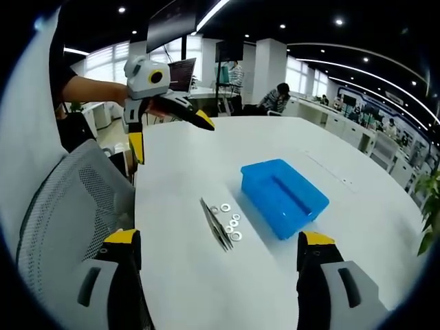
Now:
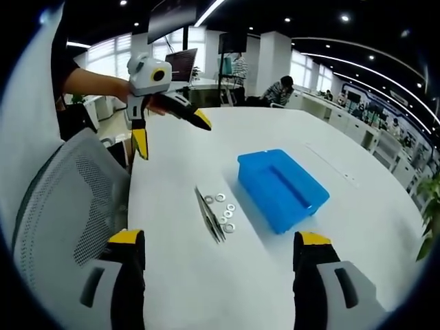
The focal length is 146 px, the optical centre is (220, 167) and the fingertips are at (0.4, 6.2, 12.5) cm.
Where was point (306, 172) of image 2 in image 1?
[306, 181]
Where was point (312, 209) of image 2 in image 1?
[313, 215]
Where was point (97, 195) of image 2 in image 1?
[101, 206]
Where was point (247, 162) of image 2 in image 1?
[250, 173]
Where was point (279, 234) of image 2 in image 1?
[283, 239]
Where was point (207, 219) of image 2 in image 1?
[214, 229]
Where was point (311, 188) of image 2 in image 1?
[311, 195]
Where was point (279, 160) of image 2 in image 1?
[280, 170]
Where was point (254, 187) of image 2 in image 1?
[257, 196]
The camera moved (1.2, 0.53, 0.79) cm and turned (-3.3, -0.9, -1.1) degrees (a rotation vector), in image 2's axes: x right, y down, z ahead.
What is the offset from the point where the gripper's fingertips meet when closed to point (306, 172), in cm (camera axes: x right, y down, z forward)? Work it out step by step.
In image 1: (306, 181)
Lens distortion: too large to triangulate
Depth ≈ 25.9 cm
Right of the camera ≈ 17.3 cm
Down from the camera ≈ 1.0 cm
From the fingertips = (right, down, depth) - fingertips = (17.3, 1.0, 25.9) - (0.4, 6.2, 12.5) = (16.9, -5.2, 13.4) cm
Is that point where the fingertips would close? no
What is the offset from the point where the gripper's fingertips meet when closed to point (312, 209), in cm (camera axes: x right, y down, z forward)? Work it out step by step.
In image 1: (313, 215)
Lens distortion: too large to triangulate
Depth ≈ 18.8 cm
Right of the camera ≈ 14.3 cm
Down from the camera ≈ 6.5 cm
From the fingertips = (right, down, depth) - fingertips = (14.3, 6.5, 18.8) - (0.4, 6.2, 12.5) = (13.9, 0.3, 6.3) cm
Is that point where the fingertips would close? no
